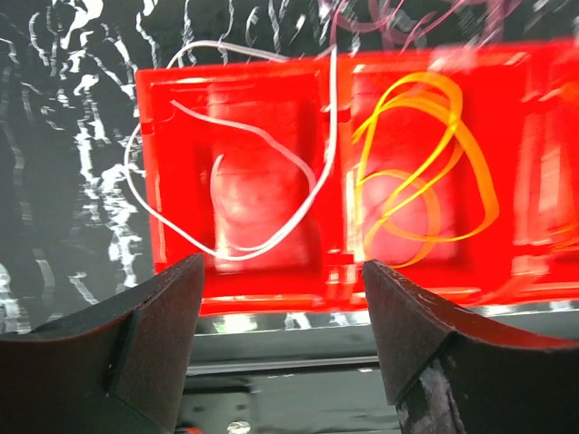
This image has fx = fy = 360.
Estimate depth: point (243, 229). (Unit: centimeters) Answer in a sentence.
Along the camera's viewing axis, point (243, 229) is 30.4 centimeters out.
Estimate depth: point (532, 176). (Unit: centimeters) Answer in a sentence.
Along the camera's viewing axis, point (532, 176) is 21.6 centimeters out.
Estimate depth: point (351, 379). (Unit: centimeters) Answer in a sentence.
Along the camera's viewing axis, point (351, 379) is 32.2 centimeters out.
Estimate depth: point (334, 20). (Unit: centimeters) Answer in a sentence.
Along the camera's viewing axis, point (334, 20) is 28.1 centimeters out.
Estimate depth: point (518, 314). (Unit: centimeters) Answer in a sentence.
Along the camera's viewing axis, point (518, 314) is 31.6 centimeters out.
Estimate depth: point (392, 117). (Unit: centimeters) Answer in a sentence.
Along the camera's viewing axis, point (392, 117) is 28.7 centimeters out.
